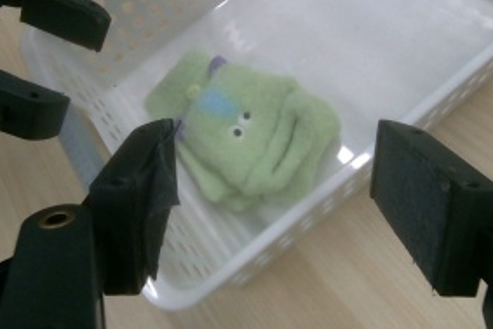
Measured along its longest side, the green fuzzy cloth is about 4.7 inches.
